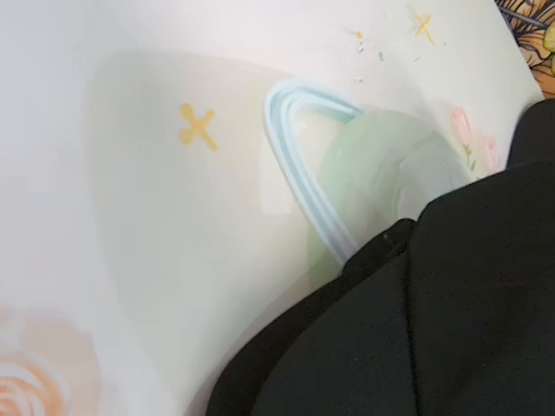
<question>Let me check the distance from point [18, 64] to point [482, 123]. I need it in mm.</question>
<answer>333</answer>
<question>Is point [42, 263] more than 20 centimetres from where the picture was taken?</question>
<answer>nope</answer>
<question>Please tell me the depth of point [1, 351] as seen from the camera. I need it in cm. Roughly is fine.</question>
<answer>14</answer>
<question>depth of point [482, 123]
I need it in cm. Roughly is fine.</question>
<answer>39</answer>
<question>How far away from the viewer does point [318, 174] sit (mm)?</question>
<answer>256</answer>
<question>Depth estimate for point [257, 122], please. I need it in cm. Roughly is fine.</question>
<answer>23</answer>
